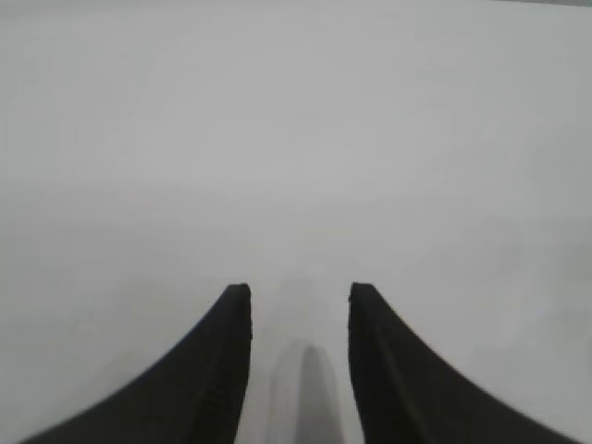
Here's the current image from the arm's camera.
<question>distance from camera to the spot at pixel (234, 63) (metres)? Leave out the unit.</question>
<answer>0.270</answer>
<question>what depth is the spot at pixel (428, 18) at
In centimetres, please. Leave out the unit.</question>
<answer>33.7</answer>
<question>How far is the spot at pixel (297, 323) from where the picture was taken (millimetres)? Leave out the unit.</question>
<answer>168</answer>
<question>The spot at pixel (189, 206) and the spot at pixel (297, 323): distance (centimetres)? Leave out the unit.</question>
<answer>6.8</answer>
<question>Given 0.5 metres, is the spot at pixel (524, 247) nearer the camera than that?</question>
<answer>Yep.</answer>
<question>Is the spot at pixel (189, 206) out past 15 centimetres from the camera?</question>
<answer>Yep.</answer>
